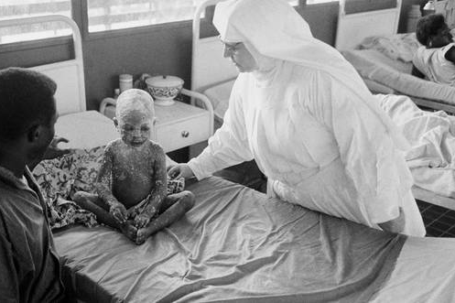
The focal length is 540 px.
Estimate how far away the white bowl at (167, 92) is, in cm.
375.6
